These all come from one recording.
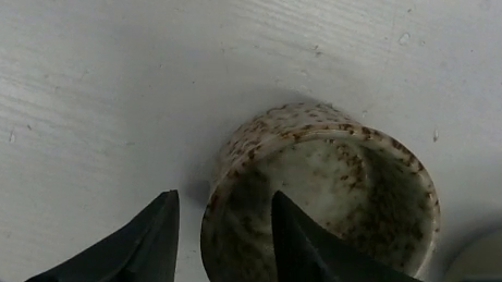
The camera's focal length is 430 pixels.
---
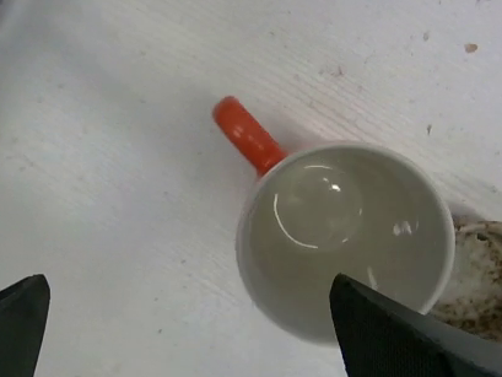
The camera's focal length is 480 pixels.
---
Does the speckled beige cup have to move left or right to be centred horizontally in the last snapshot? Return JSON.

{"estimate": "left"}

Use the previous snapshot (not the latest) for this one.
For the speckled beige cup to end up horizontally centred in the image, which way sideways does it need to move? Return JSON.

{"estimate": "left"}

